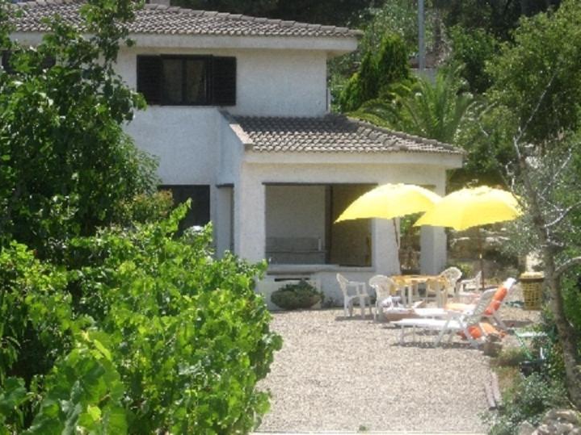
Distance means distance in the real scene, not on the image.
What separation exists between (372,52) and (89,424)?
38911 mm

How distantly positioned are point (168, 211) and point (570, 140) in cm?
762

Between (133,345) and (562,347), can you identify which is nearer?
(133,345)

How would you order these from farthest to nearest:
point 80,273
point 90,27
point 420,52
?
point 420,52 > point 90,27 > point 80,273

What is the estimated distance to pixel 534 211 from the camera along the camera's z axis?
36.7 feet

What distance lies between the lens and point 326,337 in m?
21.6

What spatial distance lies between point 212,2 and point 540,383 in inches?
1360

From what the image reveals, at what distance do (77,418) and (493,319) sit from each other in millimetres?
16890

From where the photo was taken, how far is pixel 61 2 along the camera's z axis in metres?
33.9

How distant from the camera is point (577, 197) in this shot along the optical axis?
13993 millimetres

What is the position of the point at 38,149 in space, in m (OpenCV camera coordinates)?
(-2.23, -0.60, 12.08)

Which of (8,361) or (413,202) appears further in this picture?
(413,202)

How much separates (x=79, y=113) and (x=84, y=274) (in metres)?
2.04

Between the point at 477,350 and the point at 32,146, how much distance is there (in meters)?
9.46

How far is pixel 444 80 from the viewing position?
3653 centimetres

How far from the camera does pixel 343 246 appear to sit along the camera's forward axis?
33594 mm

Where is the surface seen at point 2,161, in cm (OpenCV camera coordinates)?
(-253, -50, 1202)

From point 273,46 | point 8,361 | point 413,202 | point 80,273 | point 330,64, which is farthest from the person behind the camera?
point 330,64

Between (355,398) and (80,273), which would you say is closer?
(80,273)

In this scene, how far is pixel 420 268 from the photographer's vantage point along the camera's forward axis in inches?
1193

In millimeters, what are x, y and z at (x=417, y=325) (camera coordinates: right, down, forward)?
(1925, 1643, 20719)

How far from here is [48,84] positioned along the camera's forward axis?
41.2 feet

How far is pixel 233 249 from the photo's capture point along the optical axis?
95.5 ft
